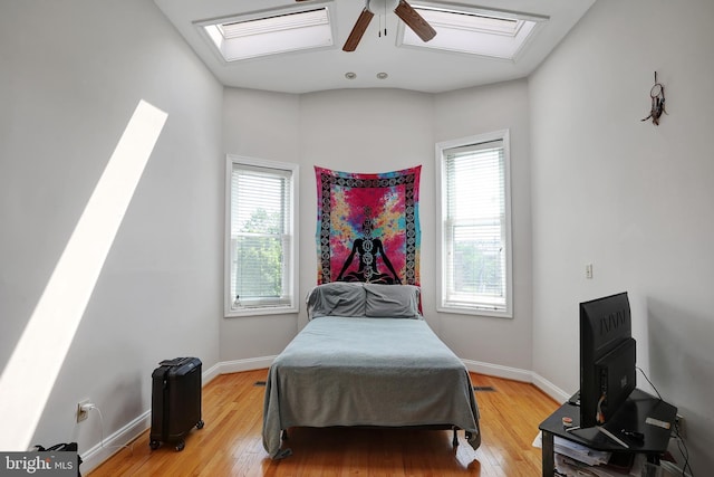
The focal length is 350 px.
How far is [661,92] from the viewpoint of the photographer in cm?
203

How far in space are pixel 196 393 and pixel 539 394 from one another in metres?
2.90

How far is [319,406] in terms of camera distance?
2.22 m

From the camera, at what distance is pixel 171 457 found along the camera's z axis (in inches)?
87.6

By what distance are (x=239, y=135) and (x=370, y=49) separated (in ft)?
5.60

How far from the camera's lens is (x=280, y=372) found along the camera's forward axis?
7.32 ft

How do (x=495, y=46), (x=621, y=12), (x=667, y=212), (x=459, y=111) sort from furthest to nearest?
(x=459, y=111), (x=495, y=46), (x=621, y=12), (x=667, y=212)

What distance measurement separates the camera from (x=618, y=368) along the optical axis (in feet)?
5.52

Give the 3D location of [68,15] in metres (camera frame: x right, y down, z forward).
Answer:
(-1.61, -1.24, 1.98)

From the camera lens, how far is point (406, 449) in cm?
231

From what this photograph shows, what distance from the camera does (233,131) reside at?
3.97 m

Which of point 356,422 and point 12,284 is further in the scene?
point 356,422

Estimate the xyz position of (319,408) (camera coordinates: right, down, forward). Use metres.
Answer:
(-0.23, 1.06, 2.22)

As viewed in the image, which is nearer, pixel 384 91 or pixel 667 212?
pixel 667 212

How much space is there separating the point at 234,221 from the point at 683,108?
12.4 ft

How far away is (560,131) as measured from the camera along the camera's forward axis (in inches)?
122

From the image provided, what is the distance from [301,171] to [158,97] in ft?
5.64

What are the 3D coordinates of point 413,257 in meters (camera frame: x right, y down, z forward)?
(0.65, 0.22, 4.08)

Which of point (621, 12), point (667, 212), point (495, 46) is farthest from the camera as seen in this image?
point (495, 46)

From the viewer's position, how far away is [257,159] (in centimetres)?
402

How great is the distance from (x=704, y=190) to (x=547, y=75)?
2.04 meters

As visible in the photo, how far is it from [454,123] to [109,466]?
13.7 feet

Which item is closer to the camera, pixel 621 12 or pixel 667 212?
pixel 667 212
